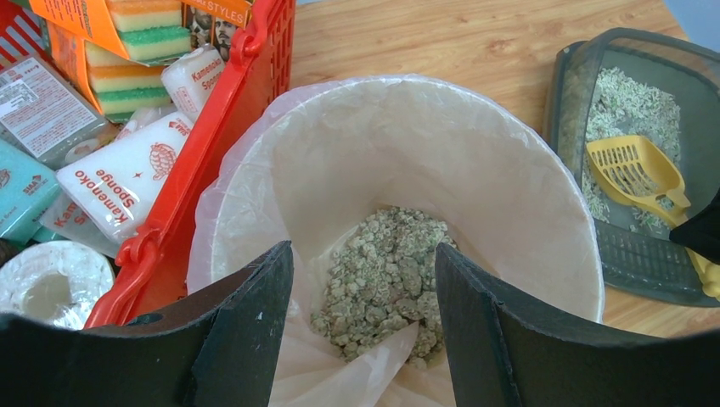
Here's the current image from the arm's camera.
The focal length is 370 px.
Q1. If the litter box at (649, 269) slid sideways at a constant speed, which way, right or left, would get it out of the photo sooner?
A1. right

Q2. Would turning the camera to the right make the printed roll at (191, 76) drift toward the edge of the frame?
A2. yes

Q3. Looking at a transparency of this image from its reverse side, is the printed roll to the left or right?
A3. right

